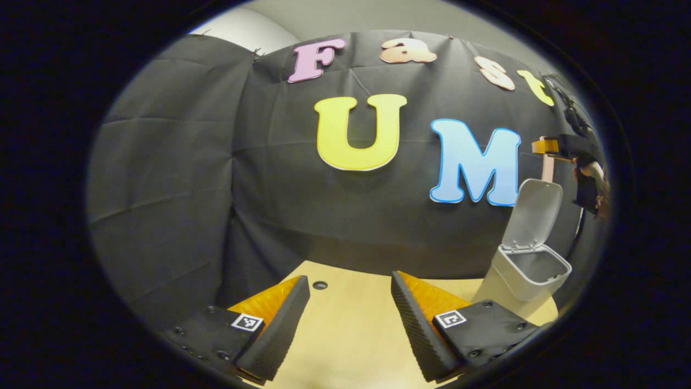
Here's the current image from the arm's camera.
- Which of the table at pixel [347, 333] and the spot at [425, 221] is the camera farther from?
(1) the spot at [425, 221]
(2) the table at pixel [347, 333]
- 1
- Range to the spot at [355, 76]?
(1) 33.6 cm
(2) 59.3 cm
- 2
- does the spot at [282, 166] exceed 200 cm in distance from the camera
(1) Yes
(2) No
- 2
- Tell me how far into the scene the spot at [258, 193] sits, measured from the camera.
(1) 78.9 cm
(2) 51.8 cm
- 1
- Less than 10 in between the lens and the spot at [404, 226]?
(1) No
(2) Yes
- 1
